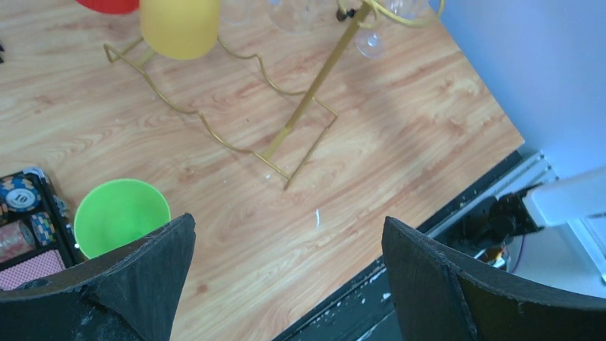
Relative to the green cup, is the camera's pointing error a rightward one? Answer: yes
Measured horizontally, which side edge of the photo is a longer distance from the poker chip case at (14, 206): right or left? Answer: right
